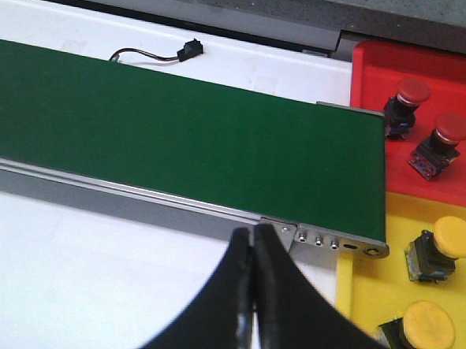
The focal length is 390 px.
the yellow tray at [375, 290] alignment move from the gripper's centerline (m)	right 0.12, then down 0.19
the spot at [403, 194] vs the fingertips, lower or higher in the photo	higher
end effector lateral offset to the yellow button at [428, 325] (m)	right 0.13
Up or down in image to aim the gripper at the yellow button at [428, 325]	down
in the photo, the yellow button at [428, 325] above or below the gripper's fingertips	below
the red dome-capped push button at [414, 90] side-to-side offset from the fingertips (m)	right 0.18
